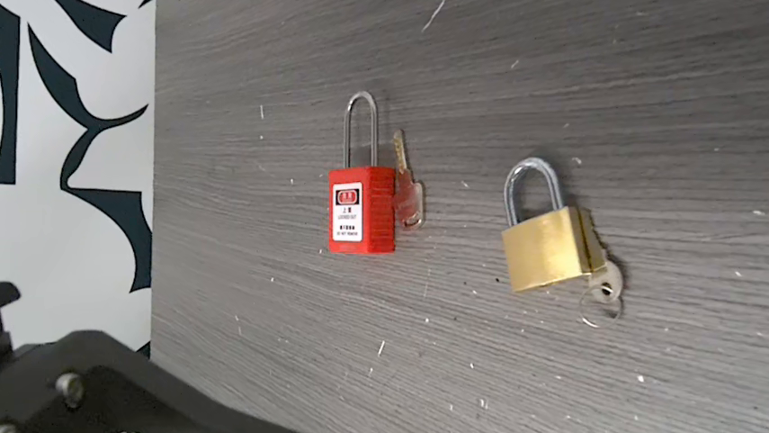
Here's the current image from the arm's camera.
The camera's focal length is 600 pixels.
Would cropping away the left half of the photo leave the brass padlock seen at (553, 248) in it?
Yes
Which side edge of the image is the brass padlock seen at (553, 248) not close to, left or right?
Left
